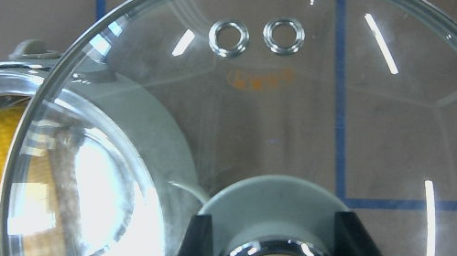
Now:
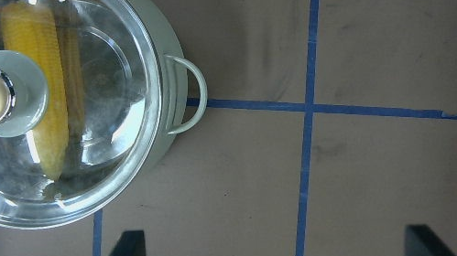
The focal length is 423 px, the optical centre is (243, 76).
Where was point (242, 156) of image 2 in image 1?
out of view
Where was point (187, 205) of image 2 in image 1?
out of view
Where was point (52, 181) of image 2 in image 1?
out of view
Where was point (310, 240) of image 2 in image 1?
out of view
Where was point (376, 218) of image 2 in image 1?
out of view
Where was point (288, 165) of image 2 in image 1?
out of view
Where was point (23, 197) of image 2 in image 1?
out of view
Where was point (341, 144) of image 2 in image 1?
hidden
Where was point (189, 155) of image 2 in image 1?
out of view
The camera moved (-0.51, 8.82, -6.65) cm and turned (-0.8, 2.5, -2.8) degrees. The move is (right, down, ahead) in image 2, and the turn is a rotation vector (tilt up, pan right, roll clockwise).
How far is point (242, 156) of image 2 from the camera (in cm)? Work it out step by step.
Same point in image 1: out of view, so can't triangulate
Estimated depth ≈ 50.1 cm
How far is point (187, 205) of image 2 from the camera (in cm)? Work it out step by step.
Same point in image 1: out of view, so can't triangulate
Estimated depth ≈ 50.7 cm
